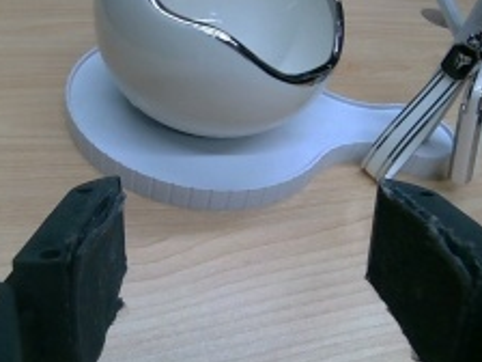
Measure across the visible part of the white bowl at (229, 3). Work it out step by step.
Actual span: about 13.3 cm
Edge pixels: (97, 32), (343, 32)
Span in pixels = 343 - 97 = 246 px
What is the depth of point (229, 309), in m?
0.211
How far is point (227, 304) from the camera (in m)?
0.213
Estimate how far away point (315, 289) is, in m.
0.227
